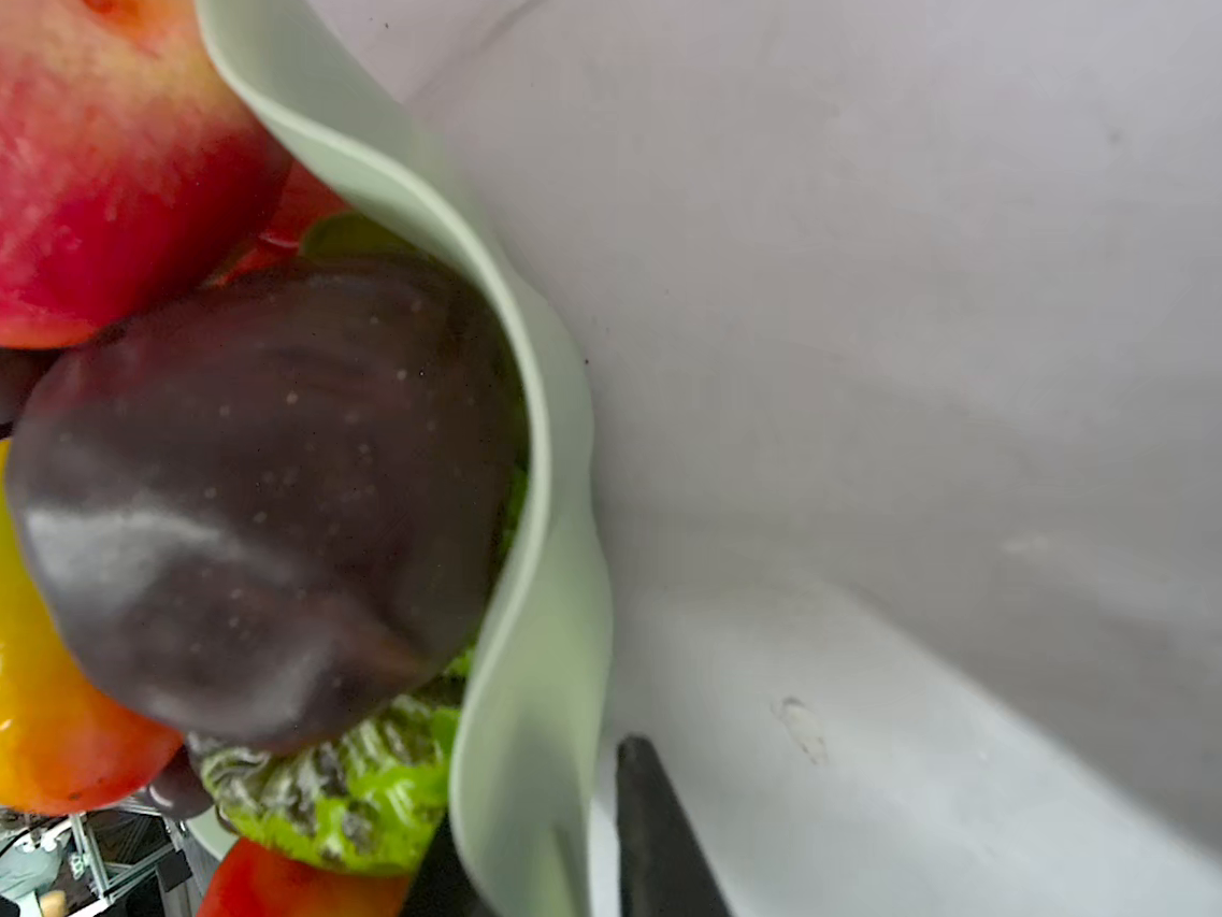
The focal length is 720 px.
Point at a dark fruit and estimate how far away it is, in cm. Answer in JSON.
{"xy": [242, 515], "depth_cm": 7.6}
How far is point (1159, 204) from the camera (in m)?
0.072
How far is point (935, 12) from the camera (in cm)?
8.2
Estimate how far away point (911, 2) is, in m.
0.084
